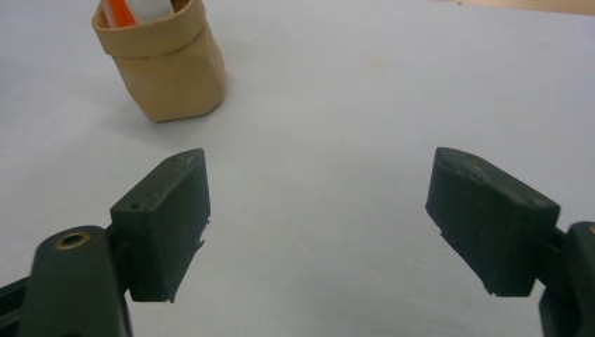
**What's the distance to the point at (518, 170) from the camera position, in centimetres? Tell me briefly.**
The range from the camera to the point at (518, 170) is 18.0 centimetres.

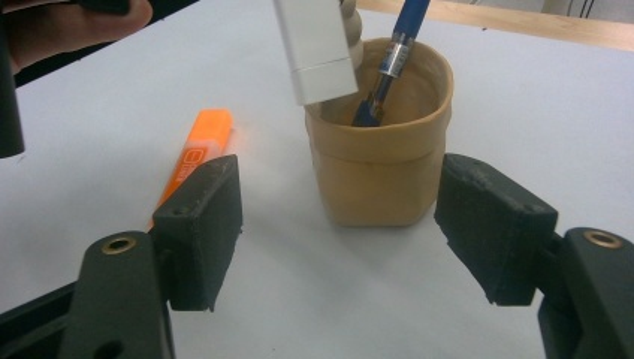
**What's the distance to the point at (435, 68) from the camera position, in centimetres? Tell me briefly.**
The range from the camera to the point at (435, 68) is 15.5 centimetres.

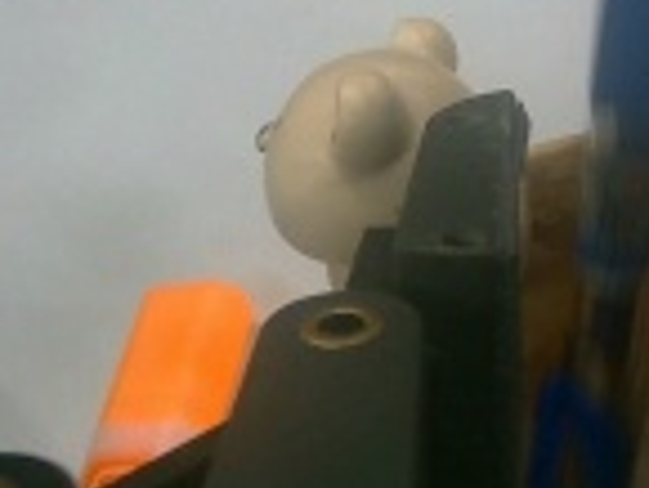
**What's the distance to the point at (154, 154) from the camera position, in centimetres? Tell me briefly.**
The range from the camera to the point at (154, 154) is 32.0 centimetres.

